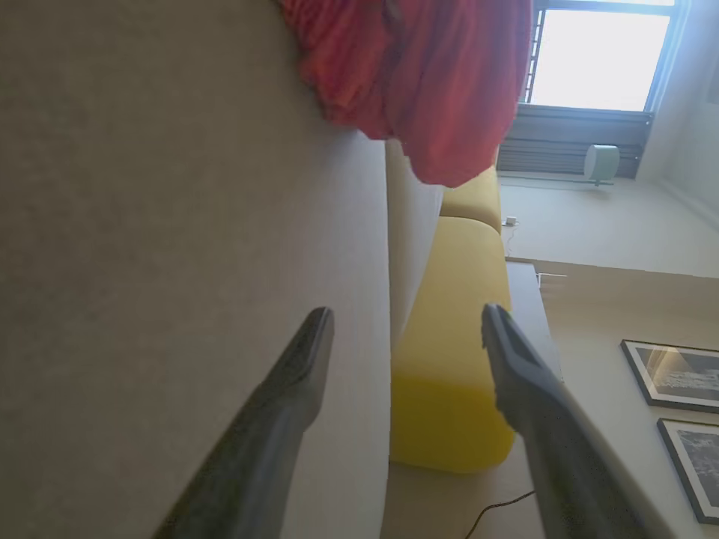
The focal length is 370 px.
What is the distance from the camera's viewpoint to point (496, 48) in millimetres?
184

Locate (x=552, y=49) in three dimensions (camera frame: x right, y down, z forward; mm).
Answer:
(1820, -2103, 3305)

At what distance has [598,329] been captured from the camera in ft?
6.127

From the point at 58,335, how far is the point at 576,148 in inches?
165.03

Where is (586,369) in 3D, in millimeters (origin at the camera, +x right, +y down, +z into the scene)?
(1096, 483, 1623)

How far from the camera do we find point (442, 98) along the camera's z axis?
18.1 cm

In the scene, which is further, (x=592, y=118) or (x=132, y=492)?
(x=592, y=118)

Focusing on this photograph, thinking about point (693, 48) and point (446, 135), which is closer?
point (446, 135)

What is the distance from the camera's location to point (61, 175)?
0.340 feet

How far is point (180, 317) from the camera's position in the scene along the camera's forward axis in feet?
0.476

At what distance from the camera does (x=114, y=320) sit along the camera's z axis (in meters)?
0.122

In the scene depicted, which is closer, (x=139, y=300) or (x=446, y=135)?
(x=139, y=300)

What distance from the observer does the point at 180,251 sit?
5.56 inches

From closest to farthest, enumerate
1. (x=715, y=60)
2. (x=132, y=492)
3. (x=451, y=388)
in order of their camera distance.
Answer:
(x=132, y=492) < (x=451, y=388) < (x=715, y=60)

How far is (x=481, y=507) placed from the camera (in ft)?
2.887

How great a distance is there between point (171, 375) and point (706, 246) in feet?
10.060

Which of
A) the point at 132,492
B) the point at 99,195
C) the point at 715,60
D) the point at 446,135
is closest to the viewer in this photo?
the point at 99,195

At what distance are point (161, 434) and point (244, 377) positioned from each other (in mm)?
45

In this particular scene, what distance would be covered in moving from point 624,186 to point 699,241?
1.202m

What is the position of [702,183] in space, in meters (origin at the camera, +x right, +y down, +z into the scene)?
(2.874, -0.737, 2.712)

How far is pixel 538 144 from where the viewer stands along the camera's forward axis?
352.1cm

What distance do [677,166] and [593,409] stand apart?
10.075 feet

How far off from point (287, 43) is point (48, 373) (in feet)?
0.557
